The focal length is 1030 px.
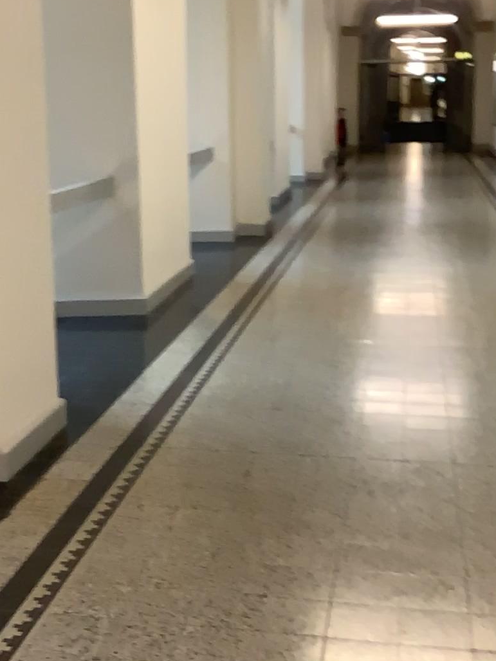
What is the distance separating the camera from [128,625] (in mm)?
2985

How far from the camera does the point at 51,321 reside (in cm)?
469

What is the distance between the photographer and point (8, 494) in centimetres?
395

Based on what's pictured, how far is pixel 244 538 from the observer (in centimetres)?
354

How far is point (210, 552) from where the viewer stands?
11.3 feet

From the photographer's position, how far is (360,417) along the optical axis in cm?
473

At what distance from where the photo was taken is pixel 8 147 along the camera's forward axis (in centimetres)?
407

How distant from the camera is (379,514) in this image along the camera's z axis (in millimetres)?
3728
